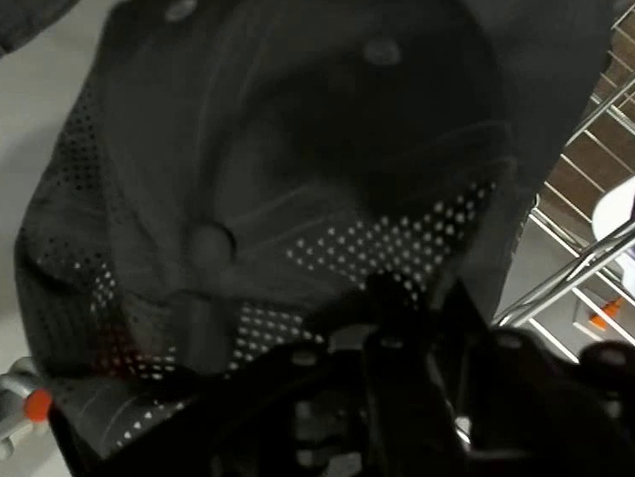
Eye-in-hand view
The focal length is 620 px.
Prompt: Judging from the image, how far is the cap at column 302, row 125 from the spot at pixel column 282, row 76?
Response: roughly 1.5 cm

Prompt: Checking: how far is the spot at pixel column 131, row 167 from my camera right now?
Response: roughly 18.5 cm

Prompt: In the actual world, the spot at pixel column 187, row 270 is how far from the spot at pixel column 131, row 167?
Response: roughly 3.5 cm

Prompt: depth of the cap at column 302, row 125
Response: roughly 17.1 cm

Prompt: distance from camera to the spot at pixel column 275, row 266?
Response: roughly 17.1 cm

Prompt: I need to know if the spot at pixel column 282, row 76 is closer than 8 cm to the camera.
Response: nope

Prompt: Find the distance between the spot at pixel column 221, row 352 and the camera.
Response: roughly 17.6 cm

